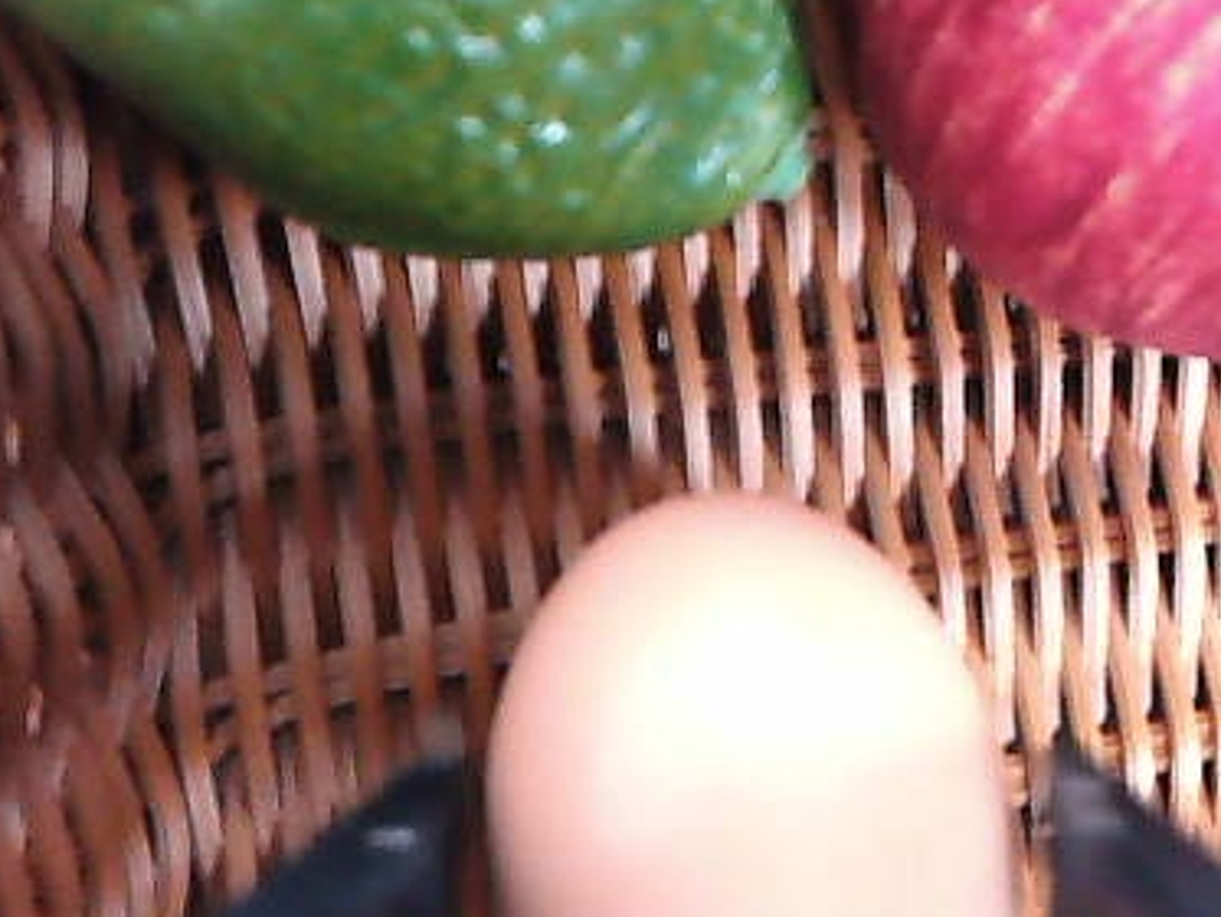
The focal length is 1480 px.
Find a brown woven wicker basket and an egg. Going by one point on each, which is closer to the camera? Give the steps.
Brown woven wicker basket: pixel (122, 509), depth: about 13.2 cm
Egg: pixel (747, 810), depth: about 10.9 cm
Depths: 10.9 < 13.2
Closer to the camera: egg
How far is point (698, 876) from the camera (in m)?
0.109
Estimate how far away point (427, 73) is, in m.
0.096
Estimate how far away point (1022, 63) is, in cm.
9.7
